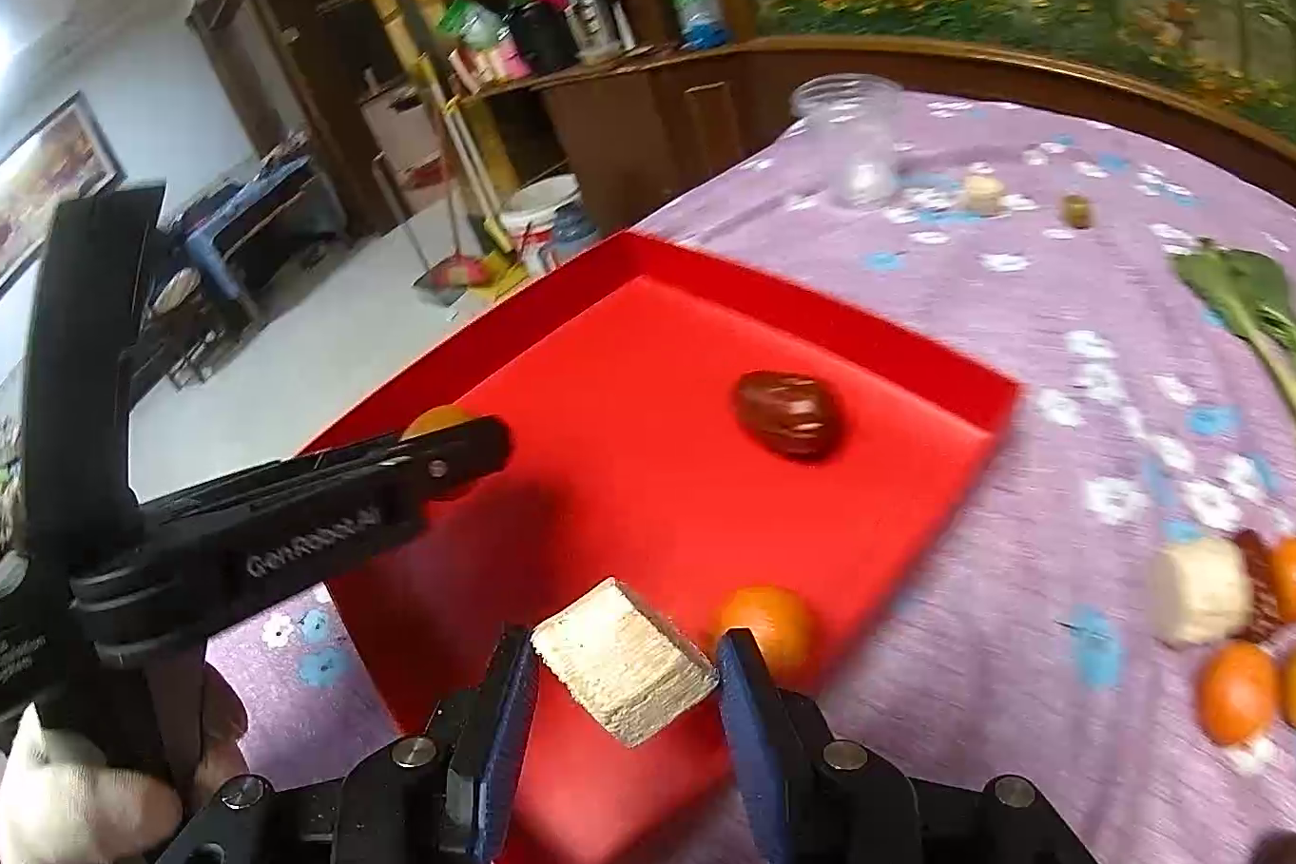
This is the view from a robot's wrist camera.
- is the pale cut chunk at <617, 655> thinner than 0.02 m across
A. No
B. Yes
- A
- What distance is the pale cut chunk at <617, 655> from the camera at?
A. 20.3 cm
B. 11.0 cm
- B
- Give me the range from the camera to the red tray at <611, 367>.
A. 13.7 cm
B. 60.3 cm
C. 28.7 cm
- C
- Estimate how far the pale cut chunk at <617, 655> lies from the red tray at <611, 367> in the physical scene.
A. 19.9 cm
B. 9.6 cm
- A
